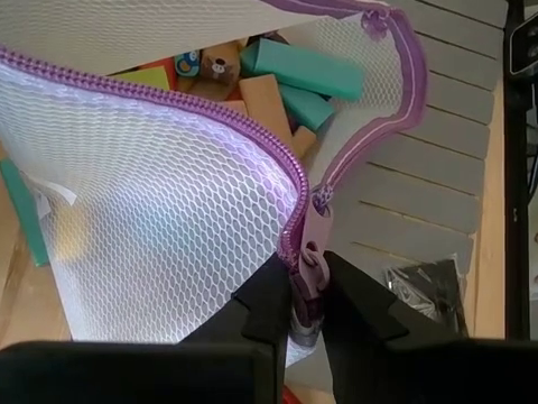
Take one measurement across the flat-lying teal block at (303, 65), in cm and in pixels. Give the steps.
Real span ≈ 2.8 cm
Opposite edges: (298, 86), (308, 50)
Span in pixels = √((308 − 298)² + (86 − 50)²) = 37 px
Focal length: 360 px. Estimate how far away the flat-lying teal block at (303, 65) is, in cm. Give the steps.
Depth = focal length × real span ÷ span in pixels = 360 × 2.8 ÷ 37 = 27.2 cm
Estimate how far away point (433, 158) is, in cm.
30.2
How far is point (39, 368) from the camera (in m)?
0.04
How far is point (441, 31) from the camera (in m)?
0.32
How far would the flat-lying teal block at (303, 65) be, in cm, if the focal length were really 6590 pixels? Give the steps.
Depth = focal length × real span ÷ span in pixels = 6590 × 2.8 ÷ 37 = 498.7 cm
